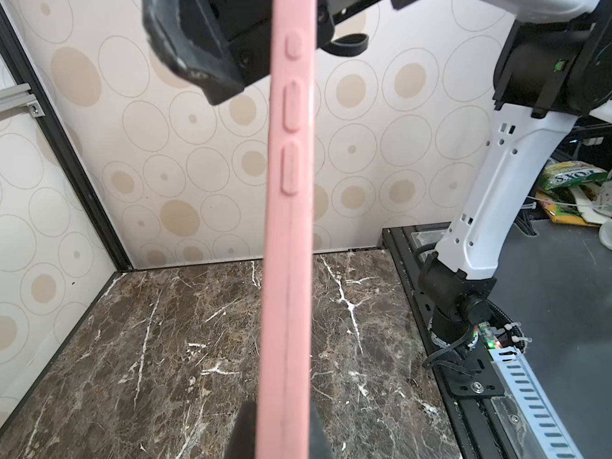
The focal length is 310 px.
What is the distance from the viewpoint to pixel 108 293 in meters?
0.71

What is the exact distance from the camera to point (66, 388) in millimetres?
508

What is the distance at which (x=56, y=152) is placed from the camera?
2.143 feet

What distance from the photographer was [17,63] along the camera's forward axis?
565 mm

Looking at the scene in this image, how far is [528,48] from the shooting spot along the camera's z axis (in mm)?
341

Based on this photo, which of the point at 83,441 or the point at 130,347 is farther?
the point at 130,347

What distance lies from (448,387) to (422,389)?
35 mm

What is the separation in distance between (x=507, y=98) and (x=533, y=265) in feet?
1.31

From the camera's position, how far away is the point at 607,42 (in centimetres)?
29.7

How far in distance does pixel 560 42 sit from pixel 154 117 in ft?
2.17

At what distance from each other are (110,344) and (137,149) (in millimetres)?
405

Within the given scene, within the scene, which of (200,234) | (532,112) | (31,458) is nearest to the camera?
(532,112)

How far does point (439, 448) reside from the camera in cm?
40.0

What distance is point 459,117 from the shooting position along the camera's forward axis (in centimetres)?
66.6

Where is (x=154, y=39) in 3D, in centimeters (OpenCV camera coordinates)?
(-4.2, -4.9, 8.2)

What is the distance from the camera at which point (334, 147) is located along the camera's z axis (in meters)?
0.69

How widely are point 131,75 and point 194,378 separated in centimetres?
57.0

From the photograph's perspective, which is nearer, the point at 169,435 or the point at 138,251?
the point at 169,435

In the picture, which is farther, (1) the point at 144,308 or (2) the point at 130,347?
(1) the point at 144,308

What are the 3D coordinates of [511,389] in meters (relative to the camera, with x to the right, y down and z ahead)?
(0.282, 0.208, 0.449)

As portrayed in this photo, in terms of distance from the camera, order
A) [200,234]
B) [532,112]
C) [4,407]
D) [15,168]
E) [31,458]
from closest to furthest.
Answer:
[532,112] → [31,458] → [4,407] → [15,168] → [200,234]

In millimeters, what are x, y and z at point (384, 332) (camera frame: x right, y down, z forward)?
(133, 169, 547)
